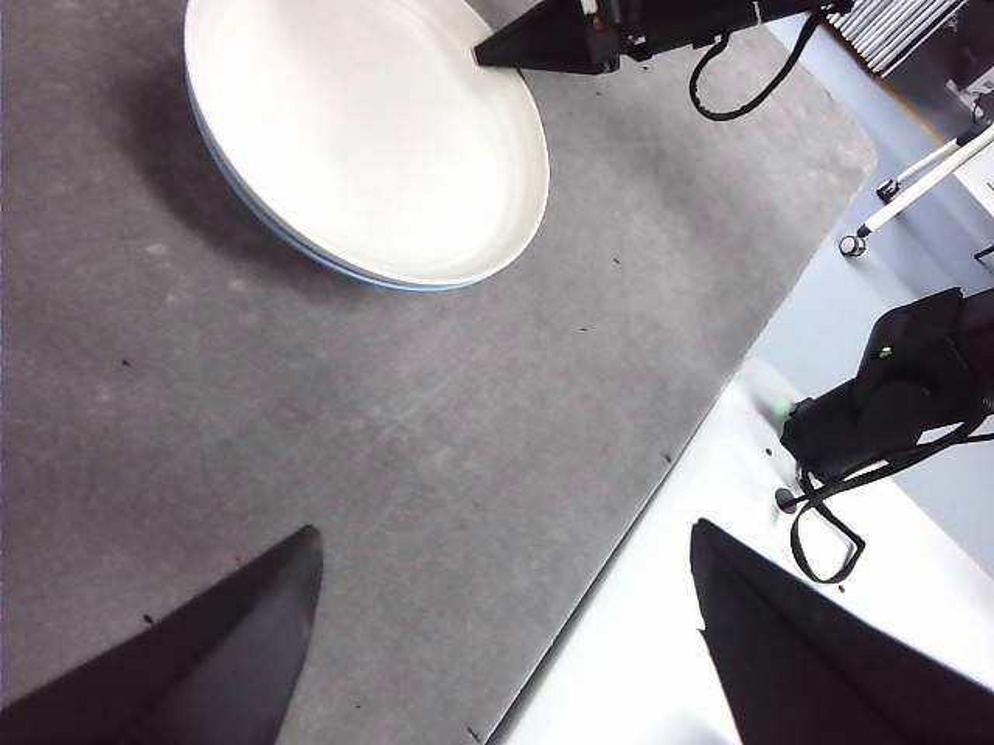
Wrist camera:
Is the separation between the white plate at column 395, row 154 and the tool tip below 16 cm? Return JSON.
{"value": false}
